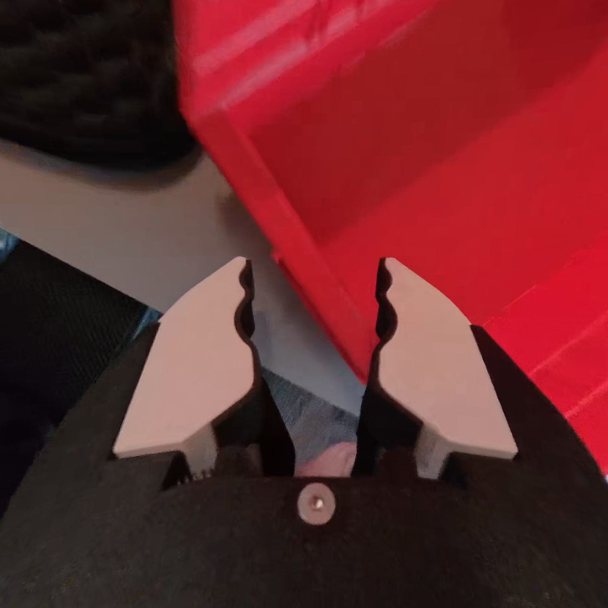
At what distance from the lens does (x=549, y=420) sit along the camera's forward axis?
0.067 m

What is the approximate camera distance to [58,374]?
8.82 inches

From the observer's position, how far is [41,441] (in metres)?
0.235

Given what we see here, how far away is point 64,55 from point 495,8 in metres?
0.222

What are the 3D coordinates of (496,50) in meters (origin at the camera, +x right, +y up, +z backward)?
(0.115, 0.151, -0.174)

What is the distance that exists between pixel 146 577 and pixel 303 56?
15.6 cm

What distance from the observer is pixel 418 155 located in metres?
0.182

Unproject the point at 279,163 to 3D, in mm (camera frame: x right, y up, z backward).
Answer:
(-12, 77, -169)

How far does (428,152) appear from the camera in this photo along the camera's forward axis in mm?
183

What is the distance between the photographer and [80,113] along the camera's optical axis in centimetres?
13.4

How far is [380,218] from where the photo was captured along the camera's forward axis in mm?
188

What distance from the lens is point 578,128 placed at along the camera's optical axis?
19.7 cm

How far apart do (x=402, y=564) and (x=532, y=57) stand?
0.860 ft

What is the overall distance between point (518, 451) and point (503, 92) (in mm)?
215

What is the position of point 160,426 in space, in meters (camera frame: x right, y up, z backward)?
(-0.028, -0.024, -0.068)

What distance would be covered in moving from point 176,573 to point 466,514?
0.042 meters

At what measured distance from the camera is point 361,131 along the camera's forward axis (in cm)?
17.3

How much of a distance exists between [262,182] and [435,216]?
0.400 ft
